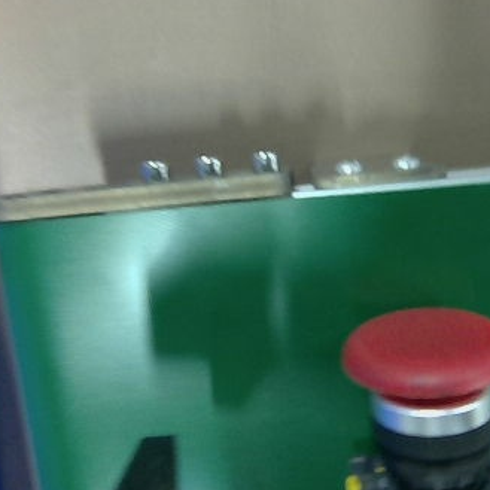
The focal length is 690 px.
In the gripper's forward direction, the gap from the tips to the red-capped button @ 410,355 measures 2 centimetres.
